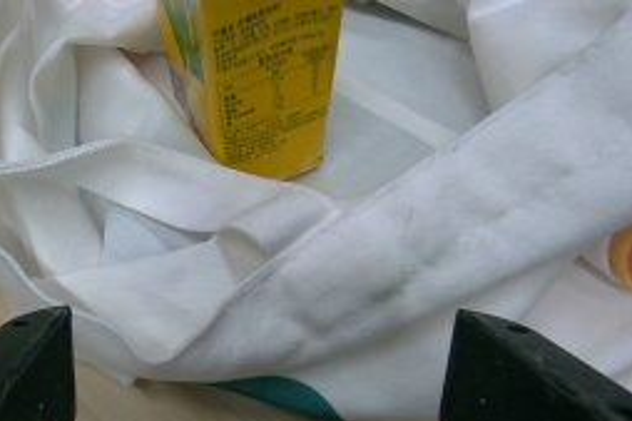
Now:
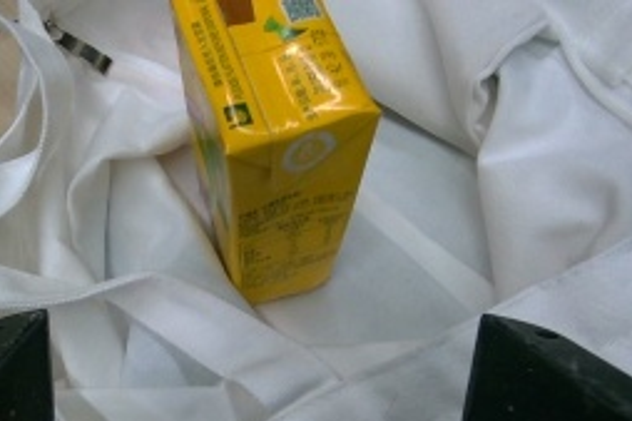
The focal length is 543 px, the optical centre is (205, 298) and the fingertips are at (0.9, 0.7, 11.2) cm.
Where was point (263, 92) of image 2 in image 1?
out of view
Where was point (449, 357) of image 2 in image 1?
[466, 161]
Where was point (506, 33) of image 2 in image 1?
out of view
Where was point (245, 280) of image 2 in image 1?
[229, 149]
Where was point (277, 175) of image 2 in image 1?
out of view
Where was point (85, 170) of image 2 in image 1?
[47, 55]
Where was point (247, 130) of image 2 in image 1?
out of view
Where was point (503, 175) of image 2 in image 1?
[499, 23]
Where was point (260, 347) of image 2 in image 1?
[251, 196]
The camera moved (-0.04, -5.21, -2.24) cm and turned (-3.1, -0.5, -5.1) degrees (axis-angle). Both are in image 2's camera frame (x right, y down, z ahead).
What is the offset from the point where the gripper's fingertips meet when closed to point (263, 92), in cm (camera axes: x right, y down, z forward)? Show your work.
Same point in image 1: out of view, so can't triangulate
Depth by eye: about 13.5 cm
Right of the camera = (x - centre x) * depth / focal length = (263 - 205) * 13.5 / 543 = 1.4 cm
Down from the camera = (y - centre y) * depth / focal length = (92 - 298) * 13.5 / 543 = -5.1 cm
Offset = (right, down, depth) - fingertips = (1.4, -5.1, 13.5) - (0.9, 0.7, 11.2) = (0.5, -5.8, 2.3) cm
Between the fingers? no
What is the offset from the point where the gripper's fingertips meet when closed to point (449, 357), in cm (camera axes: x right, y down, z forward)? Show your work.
Same point in image 1: (466, 161)
Lens distortion: small
Without the rotation = (466, 161) rotated by (3.1, 0.5, 5.1) degrees = (488, 153)
Shift in y = 153 - 357 = -204 px
Pixels from centre = 153 - 298 = -145 px
Depth = (focal length * move down - pixels from centre * move ahead) / shift = (543 * (-5.21) - (-145) * (-2.24)) / (-204) = (-2829.03 - 324.8) / (-204) = -3153.83 / (-204) = 15.5 cm
Right of the camera = (x - centre x) * depth / focal length = (449 - 205) * 15.5 / 543 = 7.0 cm
Down from the camera = (y - centre y) * depth / focal length = (357 - 298) * 15.5 / 543 = 1.7 cm
Offset = (right, down, depth) - fingertips = (7.0, 1.7, 15.5) - (0.9, 0.7, 11.2) = (6.1, 1.0, 4.3) cm
Between the fingers? no
